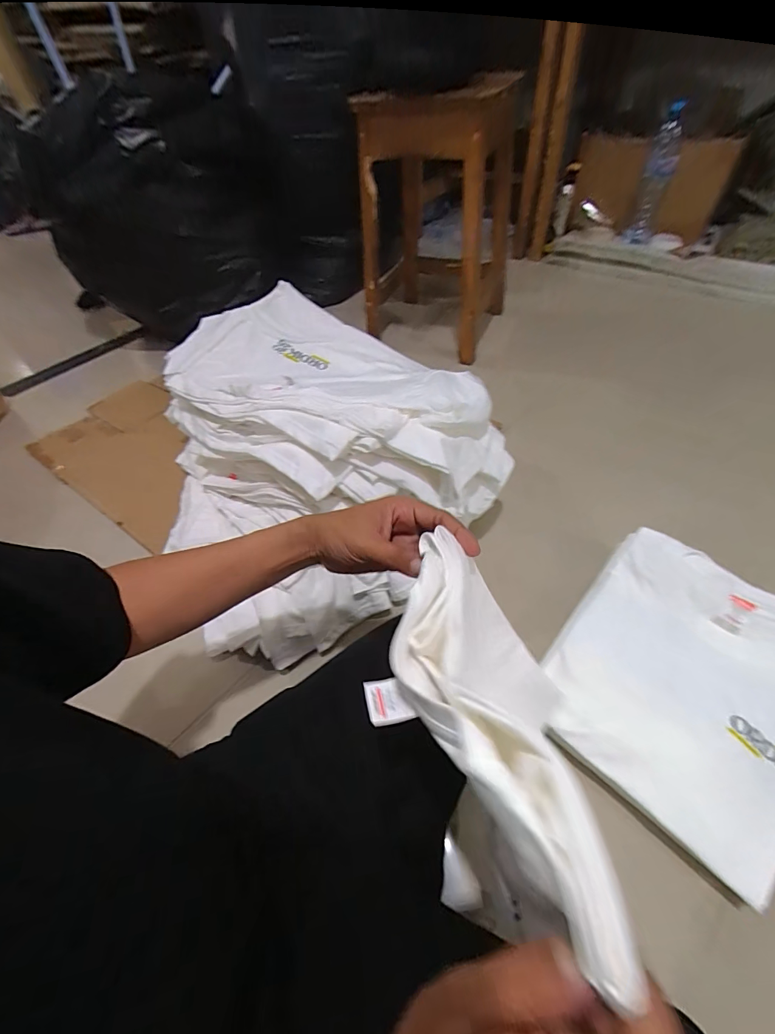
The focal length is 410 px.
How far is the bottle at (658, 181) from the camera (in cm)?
121.7
